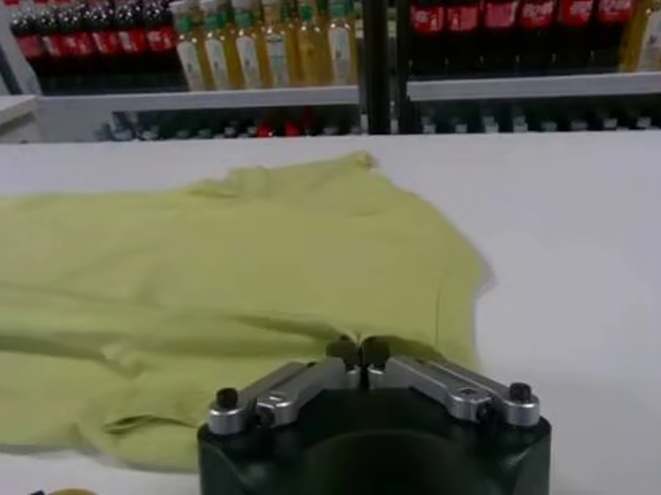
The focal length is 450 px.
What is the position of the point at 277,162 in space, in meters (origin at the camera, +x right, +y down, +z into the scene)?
(-0.057, -0.094, 0.494)

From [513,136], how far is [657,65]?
623mm

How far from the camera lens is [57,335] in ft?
0.953

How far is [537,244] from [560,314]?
76mm

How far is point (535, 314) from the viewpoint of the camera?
10.61 inches

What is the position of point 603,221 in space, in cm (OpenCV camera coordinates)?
(21.6, -2.1, 34.3)

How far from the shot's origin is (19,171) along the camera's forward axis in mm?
552

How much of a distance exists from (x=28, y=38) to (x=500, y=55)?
110.7cm

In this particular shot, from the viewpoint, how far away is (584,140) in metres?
0.464

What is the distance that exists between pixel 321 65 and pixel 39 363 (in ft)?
2.893

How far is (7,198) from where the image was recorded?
19.21 inches

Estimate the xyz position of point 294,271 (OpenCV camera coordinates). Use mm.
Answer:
(-26, 17, 330)

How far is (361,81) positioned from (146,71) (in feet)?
1.830

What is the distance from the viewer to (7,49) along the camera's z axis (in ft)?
5.820

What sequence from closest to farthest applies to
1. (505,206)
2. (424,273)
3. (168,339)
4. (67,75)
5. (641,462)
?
(641,462) → (168,339) → (424,273) → (505,206) → (67,75)

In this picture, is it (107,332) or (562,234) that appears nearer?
(107,332)

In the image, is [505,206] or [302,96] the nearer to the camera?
[505,206]

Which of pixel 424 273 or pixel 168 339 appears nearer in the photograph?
pixel 168 339

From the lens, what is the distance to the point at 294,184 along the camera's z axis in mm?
443

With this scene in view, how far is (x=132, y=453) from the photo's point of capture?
0.220 meters

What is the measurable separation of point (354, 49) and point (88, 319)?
0.841 metres

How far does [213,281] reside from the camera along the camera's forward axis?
1.079 ft

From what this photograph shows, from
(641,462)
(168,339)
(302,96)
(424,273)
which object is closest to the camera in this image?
(641,462)
